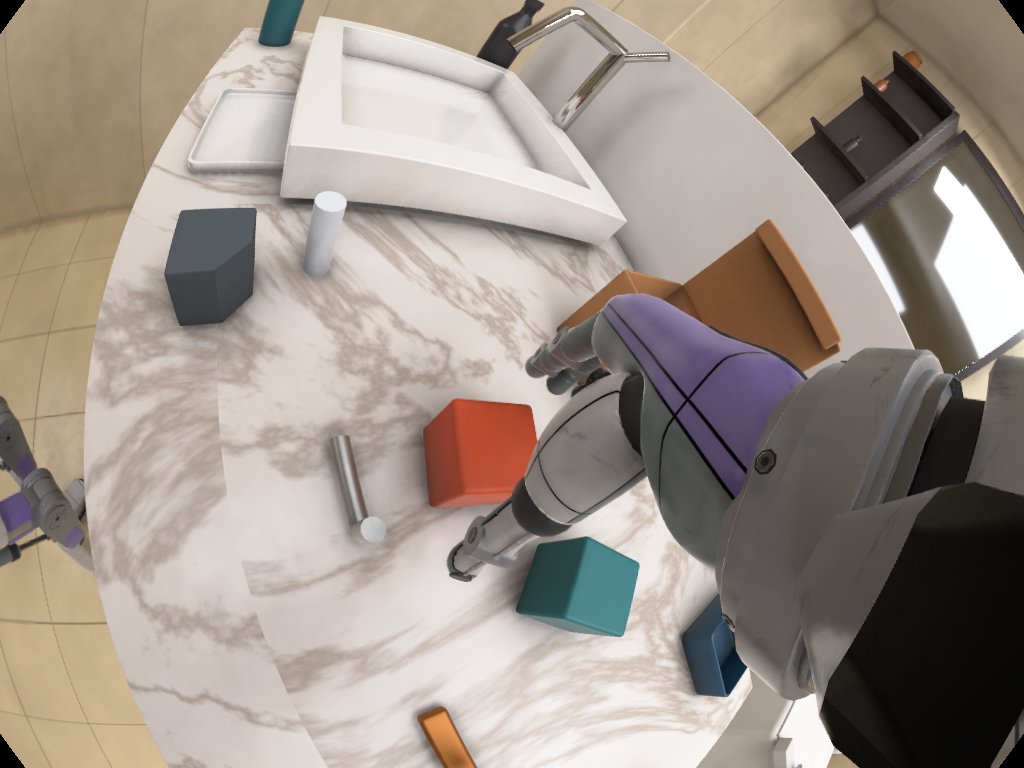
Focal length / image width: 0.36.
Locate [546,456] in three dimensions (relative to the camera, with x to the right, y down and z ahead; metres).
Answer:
(0.009, 0.020, 0.100)

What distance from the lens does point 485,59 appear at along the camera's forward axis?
0.492 metres

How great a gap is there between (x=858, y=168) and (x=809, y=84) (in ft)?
2.468

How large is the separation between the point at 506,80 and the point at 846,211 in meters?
1.703

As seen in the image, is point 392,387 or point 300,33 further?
point 300,33

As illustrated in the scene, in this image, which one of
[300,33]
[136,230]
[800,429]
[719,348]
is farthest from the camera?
[300,33]

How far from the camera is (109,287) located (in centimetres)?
13.3

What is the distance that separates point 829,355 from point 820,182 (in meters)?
1.875

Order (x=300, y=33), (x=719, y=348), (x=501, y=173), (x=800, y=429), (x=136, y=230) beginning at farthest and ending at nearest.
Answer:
(x=300, y=33) > (x=501, y=173) > (x=136, y=230) > (x=719, y=348) > (x=800, y=429)

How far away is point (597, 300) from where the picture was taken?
291mm

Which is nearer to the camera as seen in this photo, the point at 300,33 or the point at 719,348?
the point at 719,348

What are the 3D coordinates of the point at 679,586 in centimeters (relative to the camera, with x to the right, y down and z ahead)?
(15.3, 18.4, 28.2)

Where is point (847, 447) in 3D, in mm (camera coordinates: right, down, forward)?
(40, 8, 32)

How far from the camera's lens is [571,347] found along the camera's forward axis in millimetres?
165

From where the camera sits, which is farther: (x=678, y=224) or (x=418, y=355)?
(x=678, y=224)

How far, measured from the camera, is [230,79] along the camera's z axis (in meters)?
0.248

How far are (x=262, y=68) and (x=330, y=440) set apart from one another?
19.90 inches

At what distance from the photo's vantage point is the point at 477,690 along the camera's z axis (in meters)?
0.165

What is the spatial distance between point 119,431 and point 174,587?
3.42 inches

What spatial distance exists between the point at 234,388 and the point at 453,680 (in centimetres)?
20.5

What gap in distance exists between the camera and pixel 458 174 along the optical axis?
26.8 centimetres

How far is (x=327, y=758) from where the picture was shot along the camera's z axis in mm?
105

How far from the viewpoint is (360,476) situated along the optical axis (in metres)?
0.192
